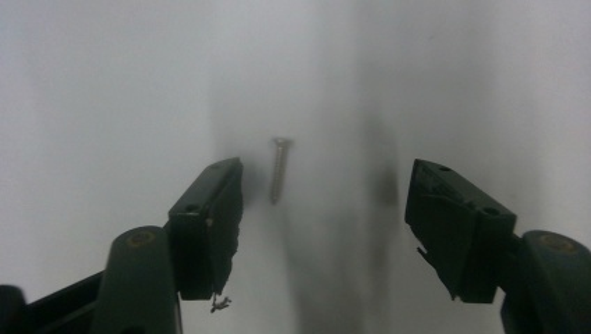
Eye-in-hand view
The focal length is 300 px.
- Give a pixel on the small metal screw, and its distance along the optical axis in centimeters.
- <279, 170>, 11.2 centimeters
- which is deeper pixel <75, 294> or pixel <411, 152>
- pixel <411, 152>
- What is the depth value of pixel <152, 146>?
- 11.0 centimeters
